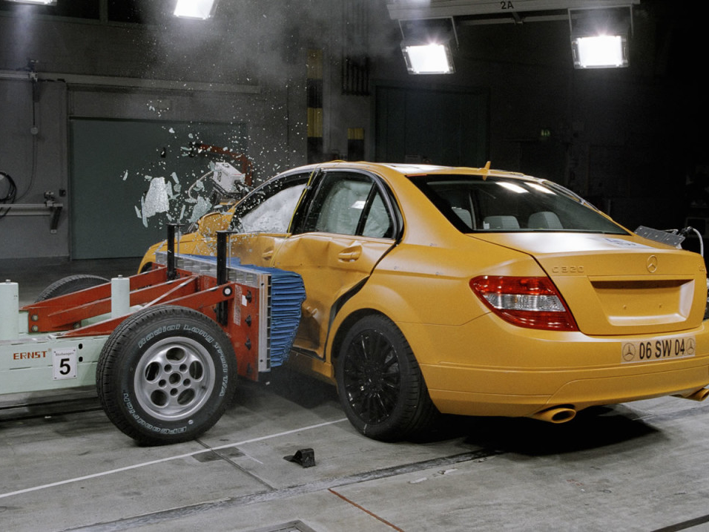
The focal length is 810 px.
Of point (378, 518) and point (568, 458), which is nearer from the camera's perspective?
point (378, 518)

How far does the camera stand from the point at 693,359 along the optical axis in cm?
414

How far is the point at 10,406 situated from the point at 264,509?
240 cm

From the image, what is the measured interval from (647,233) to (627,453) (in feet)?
7.80

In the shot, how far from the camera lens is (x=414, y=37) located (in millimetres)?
11095

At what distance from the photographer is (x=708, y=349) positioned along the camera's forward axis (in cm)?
421

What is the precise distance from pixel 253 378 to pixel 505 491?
5.57ft

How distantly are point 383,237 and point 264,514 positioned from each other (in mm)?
1765

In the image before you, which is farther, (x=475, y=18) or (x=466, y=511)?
(x=475, y=18)

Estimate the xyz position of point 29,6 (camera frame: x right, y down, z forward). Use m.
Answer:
(-5.43, -4.34, 13.56)

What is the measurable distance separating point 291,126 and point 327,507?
13.4 m

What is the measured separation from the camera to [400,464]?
4026mm

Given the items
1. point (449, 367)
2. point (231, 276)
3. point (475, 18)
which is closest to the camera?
point (449, 367)

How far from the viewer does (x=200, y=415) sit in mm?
4324

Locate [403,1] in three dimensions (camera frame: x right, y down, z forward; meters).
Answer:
(0.64, -3.45, 10.65)

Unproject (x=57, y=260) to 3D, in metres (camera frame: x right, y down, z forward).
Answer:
(-5.17, -0.09, 14.11)

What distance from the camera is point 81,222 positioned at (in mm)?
14421

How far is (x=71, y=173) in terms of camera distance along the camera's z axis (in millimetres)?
14294

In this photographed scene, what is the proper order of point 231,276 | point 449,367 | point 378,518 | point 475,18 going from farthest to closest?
point 475,18
point 231,276
point 449,367
point 378,518

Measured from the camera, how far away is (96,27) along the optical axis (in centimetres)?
1424

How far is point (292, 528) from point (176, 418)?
124 centimetres

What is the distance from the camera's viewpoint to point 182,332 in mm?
4253

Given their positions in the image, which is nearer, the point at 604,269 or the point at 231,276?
the point at 604,269
